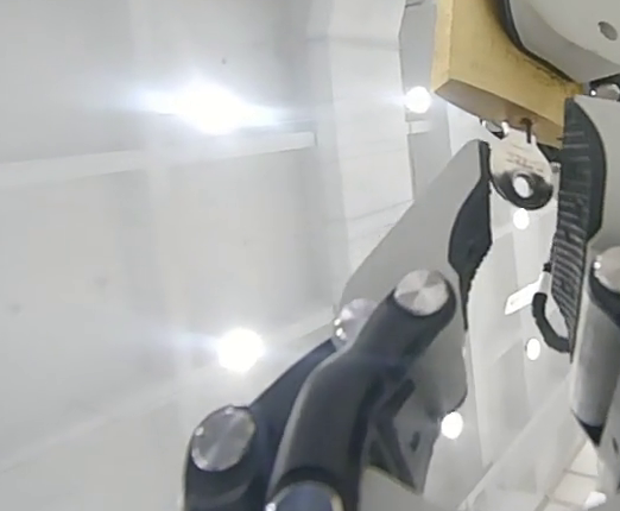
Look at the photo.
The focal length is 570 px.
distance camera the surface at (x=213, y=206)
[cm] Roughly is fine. 357 cm
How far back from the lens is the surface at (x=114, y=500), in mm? 3410 mm
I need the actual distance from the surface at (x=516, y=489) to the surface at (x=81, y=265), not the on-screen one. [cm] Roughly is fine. 431 cm
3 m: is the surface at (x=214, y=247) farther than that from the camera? yes
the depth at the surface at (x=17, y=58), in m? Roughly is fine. 2.78 m
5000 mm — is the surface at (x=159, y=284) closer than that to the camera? yes
